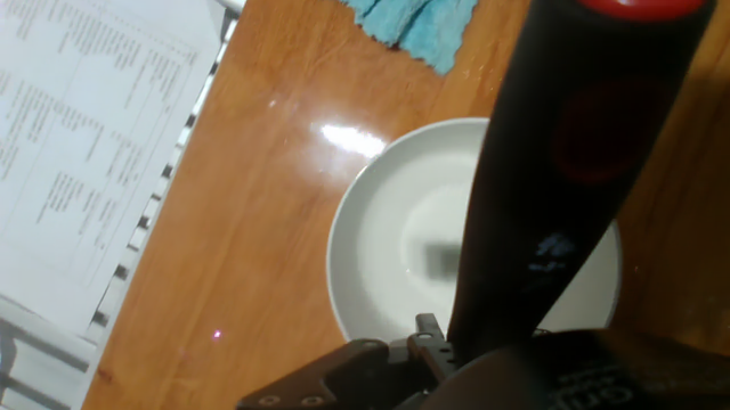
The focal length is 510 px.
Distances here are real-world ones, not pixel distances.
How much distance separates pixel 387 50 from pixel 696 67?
0.224 metres

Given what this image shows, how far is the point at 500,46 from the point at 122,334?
1.254 ft

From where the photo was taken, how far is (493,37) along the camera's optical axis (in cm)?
38.4

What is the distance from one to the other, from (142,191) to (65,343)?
5.85 inches

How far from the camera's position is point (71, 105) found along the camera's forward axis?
41.9cm

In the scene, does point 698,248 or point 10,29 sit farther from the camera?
point 10,29

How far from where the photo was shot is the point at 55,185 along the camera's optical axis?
1.399 ft

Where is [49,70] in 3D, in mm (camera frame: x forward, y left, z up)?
(417, 260, 111)

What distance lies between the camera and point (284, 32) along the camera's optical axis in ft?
1.303

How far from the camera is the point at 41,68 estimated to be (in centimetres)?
41.8

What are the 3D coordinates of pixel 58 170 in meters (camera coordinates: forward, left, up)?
(0.425, 0.257, 0.030)

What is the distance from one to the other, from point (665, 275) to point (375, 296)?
219 millimetres

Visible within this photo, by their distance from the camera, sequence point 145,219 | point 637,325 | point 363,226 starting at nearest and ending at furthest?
1. point 363,226
2. point 637,325
3. point 145,219

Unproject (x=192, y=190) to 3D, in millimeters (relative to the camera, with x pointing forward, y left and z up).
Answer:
(416, 145, 13)

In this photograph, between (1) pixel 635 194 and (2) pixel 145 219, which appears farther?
(2) pixel 145 219

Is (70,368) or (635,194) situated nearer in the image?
(635,194)

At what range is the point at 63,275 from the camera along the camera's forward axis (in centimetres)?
43.3

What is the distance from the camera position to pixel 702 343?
1.287 ft

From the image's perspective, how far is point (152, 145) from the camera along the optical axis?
417 mm

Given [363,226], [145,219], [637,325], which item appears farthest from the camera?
[145,219]

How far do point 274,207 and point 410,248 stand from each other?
113mm

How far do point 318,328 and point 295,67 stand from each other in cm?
20.8

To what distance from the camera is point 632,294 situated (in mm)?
394
